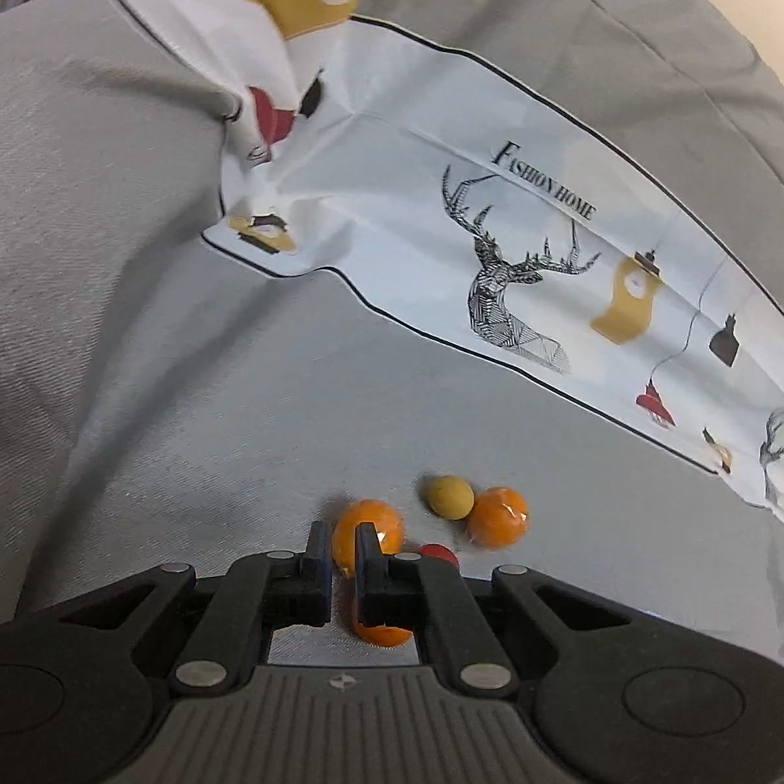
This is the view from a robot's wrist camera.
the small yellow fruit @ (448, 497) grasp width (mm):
32
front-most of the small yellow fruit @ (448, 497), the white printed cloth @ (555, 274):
small yellow fruit
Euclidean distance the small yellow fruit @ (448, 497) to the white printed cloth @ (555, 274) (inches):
11.8
